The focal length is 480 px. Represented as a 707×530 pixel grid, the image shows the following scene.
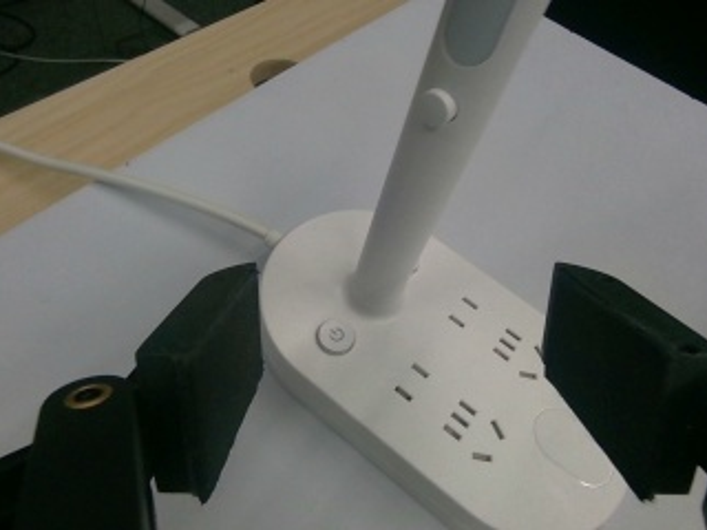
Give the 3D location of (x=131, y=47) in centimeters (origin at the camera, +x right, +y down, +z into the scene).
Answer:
(-66.2, -65.0, 143.3)

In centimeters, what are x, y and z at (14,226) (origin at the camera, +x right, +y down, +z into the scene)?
(-18.6, -2.1, 26.4)

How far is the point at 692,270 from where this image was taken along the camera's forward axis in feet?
1.00

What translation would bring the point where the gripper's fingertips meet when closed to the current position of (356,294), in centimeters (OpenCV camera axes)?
(-1.0, 0.5, 9.4)

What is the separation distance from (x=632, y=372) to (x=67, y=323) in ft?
0.74

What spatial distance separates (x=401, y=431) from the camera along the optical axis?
0.19m

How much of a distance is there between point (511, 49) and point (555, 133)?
0.925 ft

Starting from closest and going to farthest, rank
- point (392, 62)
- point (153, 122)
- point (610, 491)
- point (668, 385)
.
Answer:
point (668, 385) < point (610, 491) < point (153, 122) < point (392, 62)

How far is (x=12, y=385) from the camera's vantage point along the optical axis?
20.0 cm

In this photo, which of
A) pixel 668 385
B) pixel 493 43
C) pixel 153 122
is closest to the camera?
pixel 668 385

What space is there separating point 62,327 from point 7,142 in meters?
0.15

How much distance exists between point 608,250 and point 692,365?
0.26 meters

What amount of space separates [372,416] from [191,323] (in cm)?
12.8

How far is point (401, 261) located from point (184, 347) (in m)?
0.12

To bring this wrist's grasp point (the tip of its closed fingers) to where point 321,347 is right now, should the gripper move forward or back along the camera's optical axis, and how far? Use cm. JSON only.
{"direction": "forward", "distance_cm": 8.7}

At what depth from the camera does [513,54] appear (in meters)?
0.11

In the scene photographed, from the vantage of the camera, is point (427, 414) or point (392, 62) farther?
point (392, 62)

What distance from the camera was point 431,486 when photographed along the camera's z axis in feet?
0.59

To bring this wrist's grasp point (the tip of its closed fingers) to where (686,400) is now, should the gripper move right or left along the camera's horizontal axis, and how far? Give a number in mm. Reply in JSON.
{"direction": "right", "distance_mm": 37}

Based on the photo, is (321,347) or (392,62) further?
(392,62)

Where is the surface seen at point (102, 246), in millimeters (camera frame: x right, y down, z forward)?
(-126, -9, 243)

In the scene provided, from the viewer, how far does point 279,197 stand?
0.28m

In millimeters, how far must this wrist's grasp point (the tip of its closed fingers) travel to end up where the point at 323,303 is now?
102

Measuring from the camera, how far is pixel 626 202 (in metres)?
0.33

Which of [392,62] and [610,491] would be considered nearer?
[610,491]

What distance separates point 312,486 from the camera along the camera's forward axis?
198 millimetres

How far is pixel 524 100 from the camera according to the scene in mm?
376
